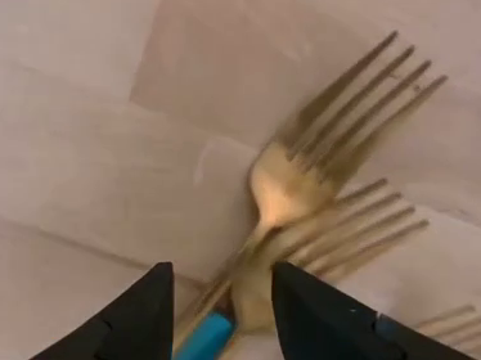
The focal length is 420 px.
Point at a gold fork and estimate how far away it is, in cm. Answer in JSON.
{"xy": [311, 158], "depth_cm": 12.7}
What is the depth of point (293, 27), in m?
0.123
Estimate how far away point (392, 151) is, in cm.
12.8
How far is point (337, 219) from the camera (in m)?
0.130
